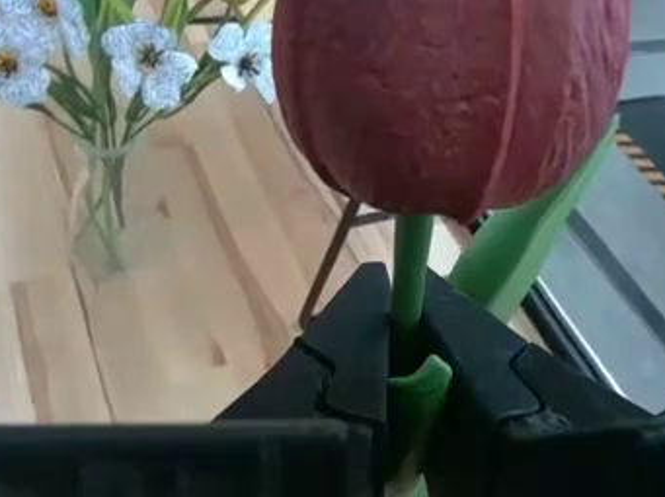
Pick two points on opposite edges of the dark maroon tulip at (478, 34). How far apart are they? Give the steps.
Real size ≈ 4.6 cm
Opposite edges: (273, 34), (630, 34)
Size in pixels = 630 − 273 = 357 px
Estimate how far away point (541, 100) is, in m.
0.077
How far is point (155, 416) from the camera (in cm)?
43.4
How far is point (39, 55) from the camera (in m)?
0.248
